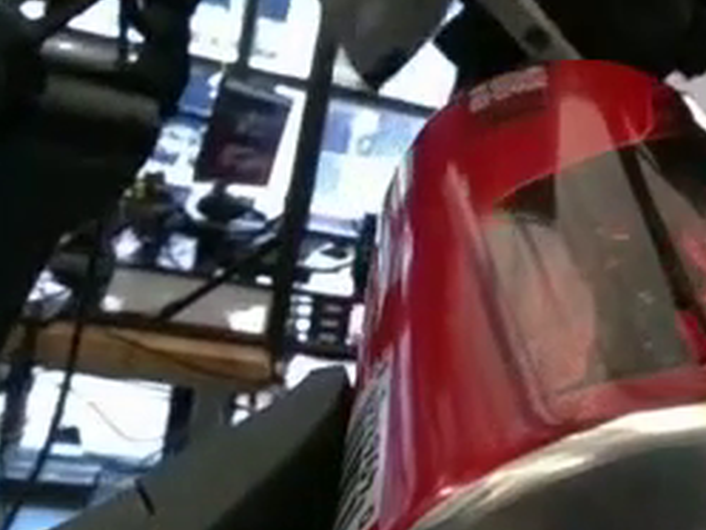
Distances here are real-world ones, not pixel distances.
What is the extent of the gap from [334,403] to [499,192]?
0.091ft

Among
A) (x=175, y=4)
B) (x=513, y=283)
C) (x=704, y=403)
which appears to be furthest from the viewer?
(x=175, y=4)

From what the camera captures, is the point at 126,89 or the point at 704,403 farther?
the point at 126,89

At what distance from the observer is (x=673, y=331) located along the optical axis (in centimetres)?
6.9

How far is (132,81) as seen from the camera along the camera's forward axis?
0.47 m

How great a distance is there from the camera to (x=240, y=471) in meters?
0.08

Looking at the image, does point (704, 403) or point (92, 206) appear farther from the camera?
point (92, 206)

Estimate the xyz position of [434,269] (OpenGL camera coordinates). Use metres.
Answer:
(0.008, 0.000, -0.093)

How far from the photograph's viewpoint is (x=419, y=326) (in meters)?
0.09

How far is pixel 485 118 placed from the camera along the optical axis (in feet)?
0.38

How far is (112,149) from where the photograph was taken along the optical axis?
47.9cm

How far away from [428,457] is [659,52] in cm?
20.6

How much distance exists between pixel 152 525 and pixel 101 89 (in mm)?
422

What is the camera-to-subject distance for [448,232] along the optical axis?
0.318 ft

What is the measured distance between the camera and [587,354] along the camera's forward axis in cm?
7.0

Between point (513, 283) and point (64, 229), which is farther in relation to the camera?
point (64, 229)

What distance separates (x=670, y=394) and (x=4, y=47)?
0.47 m

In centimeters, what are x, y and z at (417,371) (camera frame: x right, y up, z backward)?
(0.6, -0.9, -8.1)

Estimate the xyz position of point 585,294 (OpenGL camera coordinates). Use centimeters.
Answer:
(2.0, -0.3, -7.7)

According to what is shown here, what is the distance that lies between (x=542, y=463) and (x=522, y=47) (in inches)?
7.66

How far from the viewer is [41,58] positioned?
466mm

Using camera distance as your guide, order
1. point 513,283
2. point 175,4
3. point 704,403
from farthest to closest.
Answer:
point 175,4 → point 513,283 → point 704,403
